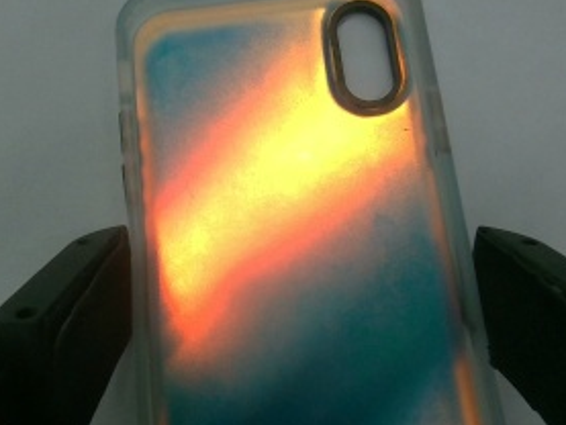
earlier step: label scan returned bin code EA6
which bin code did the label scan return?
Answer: EA6
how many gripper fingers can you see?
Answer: two
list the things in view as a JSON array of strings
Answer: ["phone case", "gripper finger", "gripper finger", "grey surface"]
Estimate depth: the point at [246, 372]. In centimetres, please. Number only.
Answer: 8.4
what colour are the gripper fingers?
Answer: black
